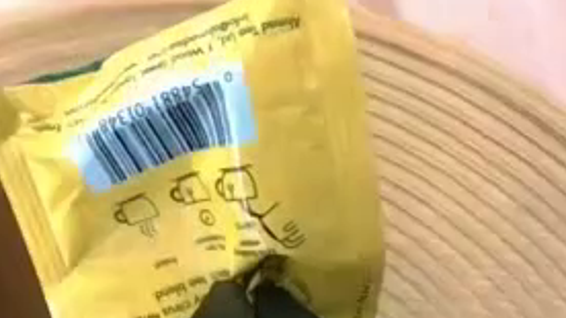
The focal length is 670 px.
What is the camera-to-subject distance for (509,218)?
0.18 metres

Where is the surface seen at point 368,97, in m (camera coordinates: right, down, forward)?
(0.023, -0.017, 0.194)

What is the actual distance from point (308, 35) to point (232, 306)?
0.04m

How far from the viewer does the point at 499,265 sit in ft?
0.59

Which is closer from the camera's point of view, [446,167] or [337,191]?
[337,191]

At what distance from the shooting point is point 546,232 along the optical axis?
18.1 cm

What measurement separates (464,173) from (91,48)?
4.47 inches

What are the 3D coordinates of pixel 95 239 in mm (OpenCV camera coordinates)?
(-31, 13, 106)

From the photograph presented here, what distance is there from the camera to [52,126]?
0.362 feet

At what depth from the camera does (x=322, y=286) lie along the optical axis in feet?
0.33

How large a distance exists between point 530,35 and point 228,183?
127mm

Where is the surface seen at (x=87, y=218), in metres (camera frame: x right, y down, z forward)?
(-0.033, 0.010, 0.106)

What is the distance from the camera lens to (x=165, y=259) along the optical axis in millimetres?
104

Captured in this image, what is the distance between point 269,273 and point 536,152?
0.11 meters

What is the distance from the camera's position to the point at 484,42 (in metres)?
0.20

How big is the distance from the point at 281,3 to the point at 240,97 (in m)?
0.01

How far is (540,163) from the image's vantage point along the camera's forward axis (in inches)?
7.32

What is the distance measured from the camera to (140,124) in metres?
0.10

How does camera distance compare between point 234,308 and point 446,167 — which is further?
point 446,167

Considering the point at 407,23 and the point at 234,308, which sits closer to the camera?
the point at 234,308
